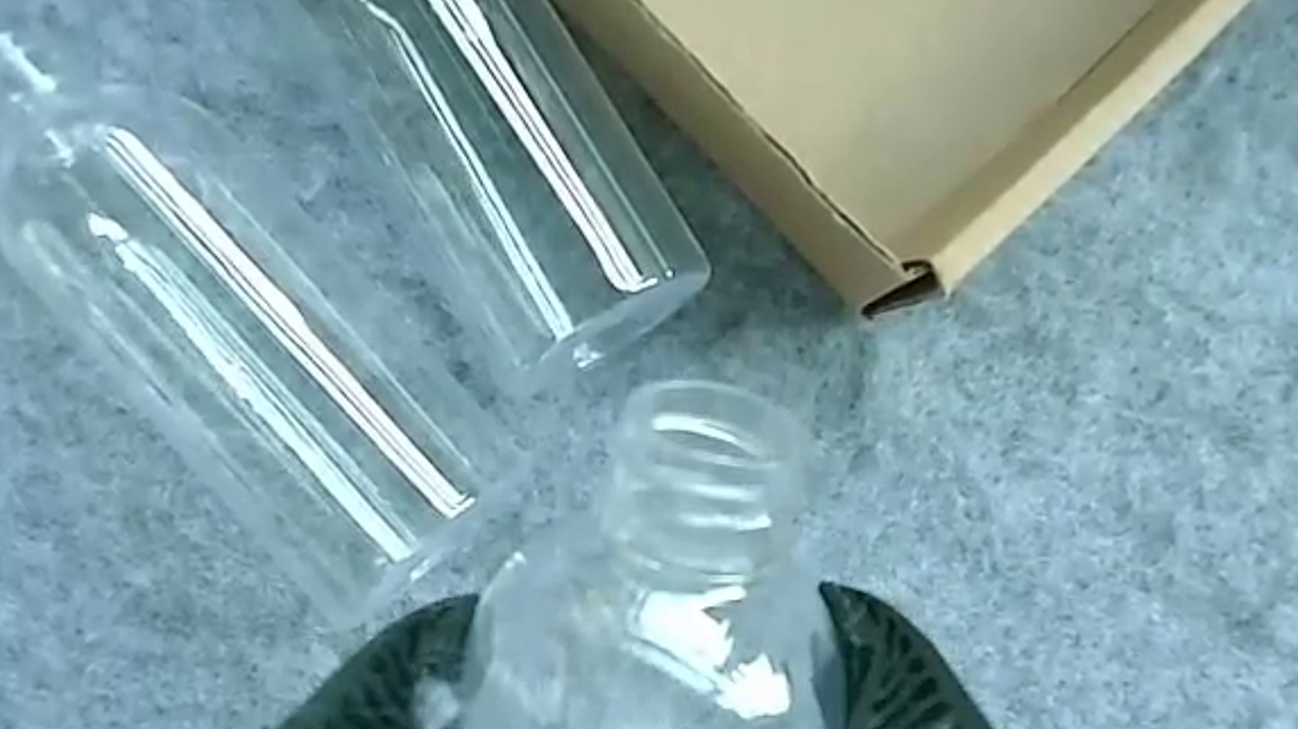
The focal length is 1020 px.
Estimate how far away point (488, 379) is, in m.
0.194
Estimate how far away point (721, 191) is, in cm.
20.0
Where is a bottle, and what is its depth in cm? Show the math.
Position in the image: (175, 259)
Edges: (120, 384), (304, 220)
Span in pixels = √((304 − 120)² + (384 − 220)²) = 246 px
Physical span ≈ 4.5 cm
Depth = focal length × physical span / span in pixels = 1020 × 4.5 / 246 = 18.7 cm
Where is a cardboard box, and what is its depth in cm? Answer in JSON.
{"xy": [900, 59], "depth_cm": 20.1}
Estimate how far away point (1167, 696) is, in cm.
20.2
